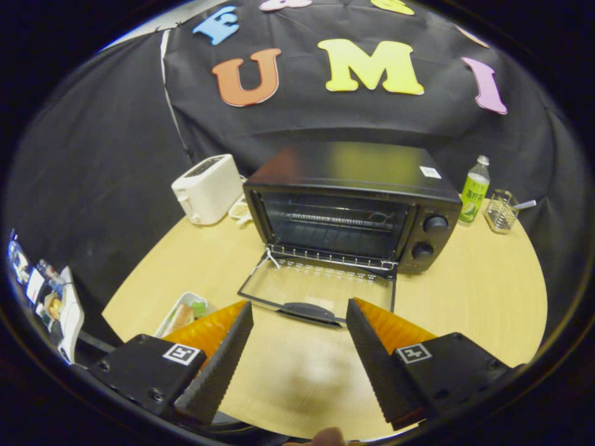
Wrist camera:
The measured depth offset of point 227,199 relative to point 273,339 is thirty centimetres.
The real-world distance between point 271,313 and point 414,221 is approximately twenty-nine centimetres.
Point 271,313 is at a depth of thirty-two centimetres.
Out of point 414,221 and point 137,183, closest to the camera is point 414,221.
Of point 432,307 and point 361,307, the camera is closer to point 361,307.
